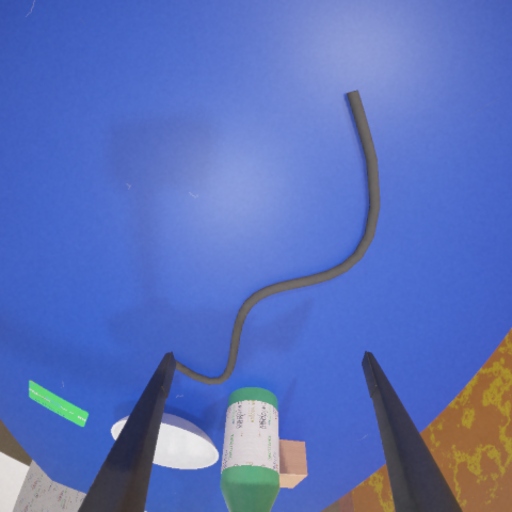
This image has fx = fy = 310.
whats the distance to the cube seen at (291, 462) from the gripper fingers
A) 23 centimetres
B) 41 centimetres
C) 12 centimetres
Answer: A
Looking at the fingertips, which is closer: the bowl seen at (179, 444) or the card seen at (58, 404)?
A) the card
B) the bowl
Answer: B
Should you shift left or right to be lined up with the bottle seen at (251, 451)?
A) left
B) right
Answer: A
